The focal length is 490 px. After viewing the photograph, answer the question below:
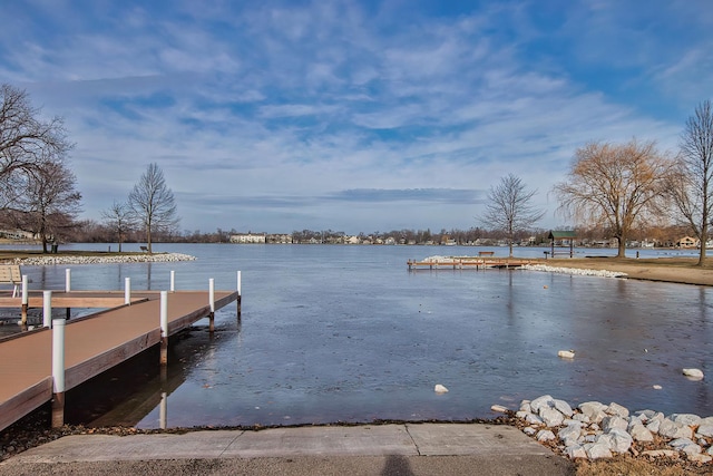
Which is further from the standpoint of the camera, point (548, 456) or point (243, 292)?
point (243, 292)

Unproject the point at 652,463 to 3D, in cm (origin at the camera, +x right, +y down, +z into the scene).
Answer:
(266, 202, 443)

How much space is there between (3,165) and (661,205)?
48.2m

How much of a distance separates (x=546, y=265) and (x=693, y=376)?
32.3 m

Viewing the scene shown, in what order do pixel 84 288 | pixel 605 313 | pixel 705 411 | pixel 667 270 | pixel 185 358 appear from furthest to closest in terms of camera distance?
pixel 667 270
pixel 84 288
pixel 605 313
pixel 185 358
pixel 705 411

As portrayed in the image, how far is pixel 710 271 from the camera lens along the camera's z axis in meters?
31.5

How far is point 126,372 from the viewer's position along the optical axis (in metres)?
9.05

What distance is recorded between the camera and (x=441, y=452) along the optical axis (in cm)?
470

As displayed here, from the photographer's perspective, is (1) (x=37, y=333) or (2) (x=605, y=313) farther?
(2) (x=605, y=313)

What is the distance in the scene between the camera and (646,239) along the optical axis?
1778 inches

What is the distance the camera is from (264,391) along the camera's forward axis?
24.7 ft

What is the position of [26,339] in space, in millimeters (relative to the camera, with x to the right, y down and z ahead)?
(-5596, 1718, 8336)

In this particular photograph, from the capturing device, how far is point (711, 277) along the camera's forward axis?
2852 centimetres

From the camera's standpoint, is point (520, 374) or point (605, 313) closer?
point (520, 374)

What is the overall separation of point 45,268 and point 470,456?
38335mm

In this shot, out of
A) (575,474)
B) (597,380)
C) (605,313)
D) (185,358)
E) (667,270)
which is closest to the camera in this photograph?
(575,474)

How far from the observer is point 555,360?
9570mm

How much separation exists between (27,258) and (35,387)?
44.7 meters

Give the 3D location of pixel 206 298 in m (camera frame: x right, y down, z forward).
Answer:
(-4.52, 1.81, 14.83)

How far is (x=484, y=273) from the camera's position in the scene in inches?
1367

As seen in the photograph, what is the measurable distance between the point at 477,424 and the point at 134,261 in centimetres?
4774

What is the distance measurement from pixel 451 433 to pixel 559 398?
270 centimetres

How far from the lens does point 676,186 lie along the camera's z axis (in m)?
38.0
